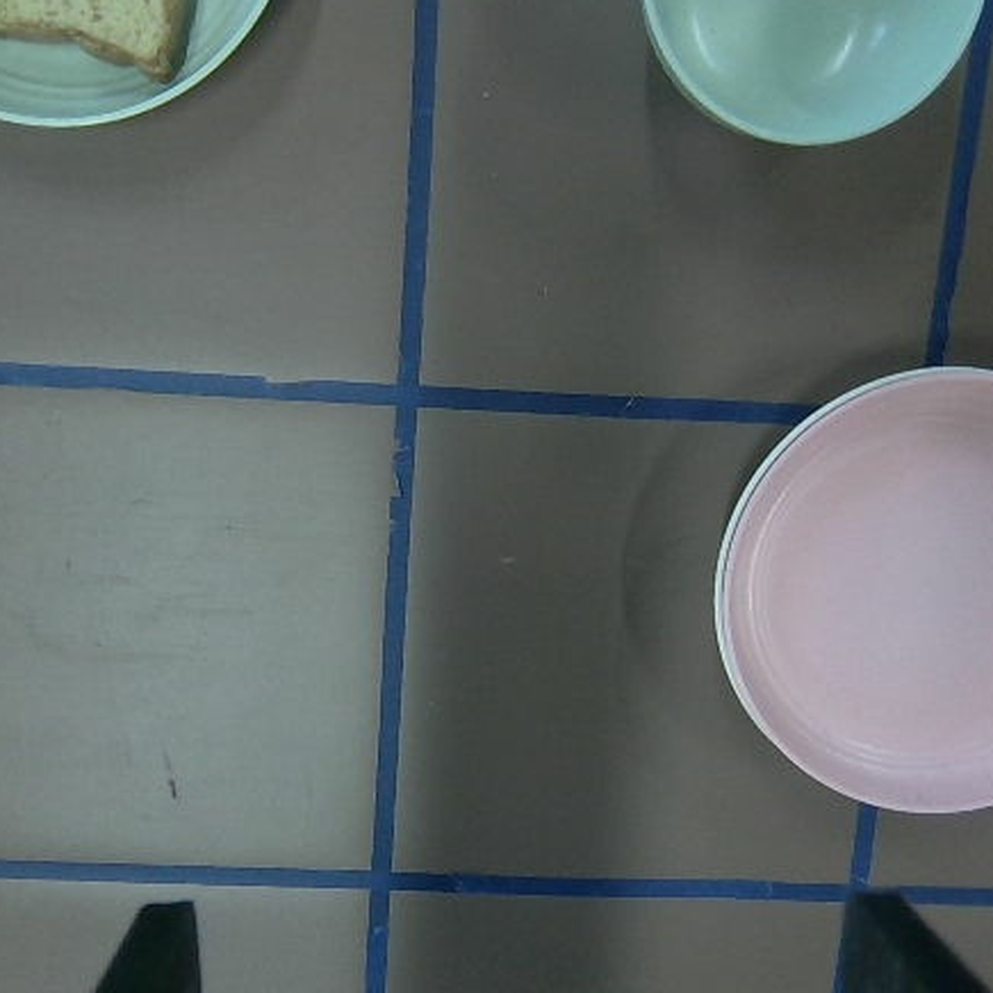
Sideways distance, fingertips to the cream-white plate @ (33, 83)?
18.2 cm left
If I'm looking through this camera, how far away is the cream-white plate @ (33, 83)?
44.6 cm
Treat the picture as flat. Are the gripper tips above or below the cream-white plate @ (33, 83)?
below
